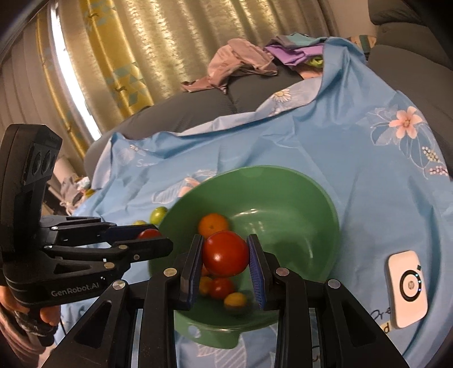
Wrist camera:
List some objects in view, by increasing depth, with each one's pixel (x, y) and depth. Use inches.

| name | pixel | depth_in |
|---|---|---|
| yellow fruit | [236, 299] | 6.4 |
| yellow fruit | [205, 283] | 7.4 |
| green plastic bowl | [293, 219] | 8.7 |
| orange fruit | [211, 223] | 9.5 |
| purple cloth | [293, 57] | 16.3 |
| pink cloth | [306, 72] | 18.1 |
| pink cloth | [239, 57] | 18.2 |

